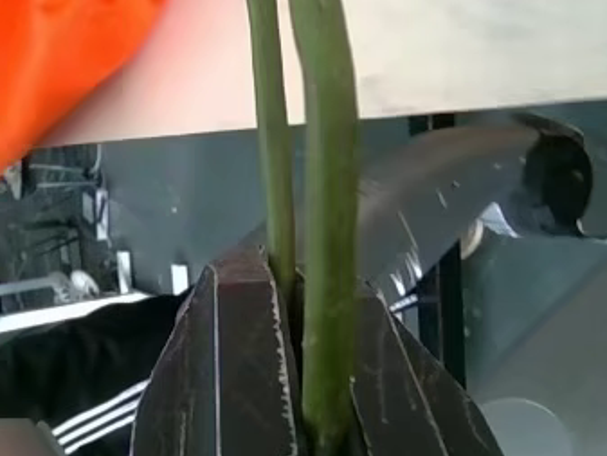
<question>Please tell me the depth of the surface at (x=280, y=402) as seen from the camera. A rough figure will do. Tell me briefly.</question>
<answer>Close to 6 cm.</answer>
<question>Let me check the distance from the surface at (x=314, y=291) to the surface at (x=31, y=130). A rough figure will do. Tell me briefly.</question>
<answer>It's about 25 cm.</answer>
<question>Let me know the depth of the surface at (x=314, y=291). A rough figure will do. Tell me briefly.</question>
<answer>It's 7 cm away.</answer>
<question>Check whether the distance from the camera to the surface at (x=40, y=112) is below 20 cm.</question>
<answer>No.</answer>
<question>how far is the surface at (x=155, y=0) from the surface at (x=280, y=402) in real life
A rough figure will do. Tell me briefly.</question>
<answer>Best guess: 19 cm.</answer>
